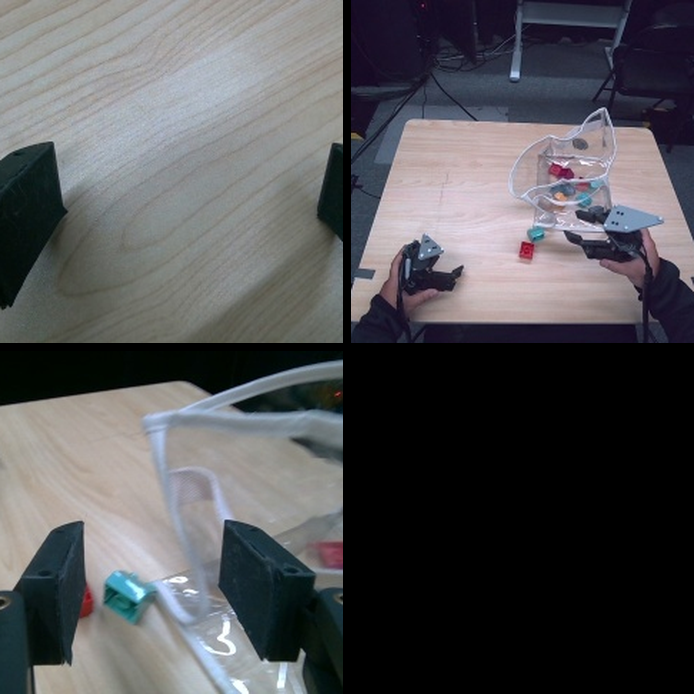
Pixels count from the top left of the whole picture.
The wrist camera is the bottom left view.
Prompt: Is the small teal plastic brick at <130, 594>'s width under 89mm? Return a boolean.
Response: true

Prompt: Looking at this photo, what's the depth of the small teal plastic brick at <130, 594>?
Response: roughly 225mm

